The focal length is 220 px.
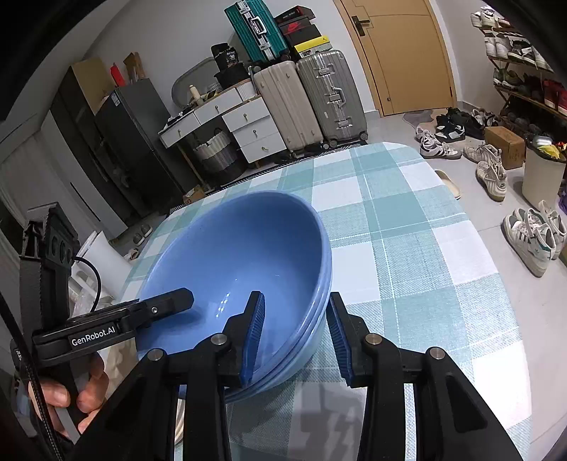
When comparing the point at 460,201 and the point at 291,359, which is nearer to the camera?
the point at 291,359

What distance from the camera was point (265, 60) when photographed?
127.1 centimetres

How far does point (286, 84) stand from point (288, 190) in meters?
1.477

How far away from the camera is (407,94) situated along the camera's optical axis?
1721mm

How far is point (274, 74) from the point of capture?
4.285ft

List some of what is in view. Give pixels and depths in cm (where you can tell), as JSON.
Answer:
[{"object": "bowls", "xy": [244, 248], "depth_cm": 21.8}, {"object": "door", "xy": [407, 53]}]

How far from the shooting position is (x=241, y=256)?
218mm

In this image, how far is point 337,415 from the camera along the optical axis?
142 mm

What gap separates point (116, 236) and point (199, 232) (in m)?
3.886

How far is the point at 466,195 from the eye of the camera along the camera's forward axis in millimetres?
830

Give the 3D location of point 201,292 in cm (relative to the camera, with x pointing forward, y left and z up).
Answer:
(20.5, 9.5, -5.1)

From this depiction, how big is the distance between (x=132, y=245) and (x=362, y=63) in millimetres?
3345

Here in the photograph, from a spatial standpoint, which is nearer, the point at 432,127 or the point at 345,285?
the point at 345,285

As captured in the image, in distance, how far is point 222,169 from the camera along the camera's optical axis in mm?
1980

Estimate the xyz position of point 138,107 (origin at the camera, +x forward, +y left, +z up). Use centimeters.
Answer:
(151.2, 166.3, 145.1)

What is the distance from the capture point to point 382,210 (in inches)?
11.47

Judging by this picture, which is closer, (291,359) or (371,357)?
(371,357)

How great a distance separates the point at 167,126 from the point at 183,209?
1781mm
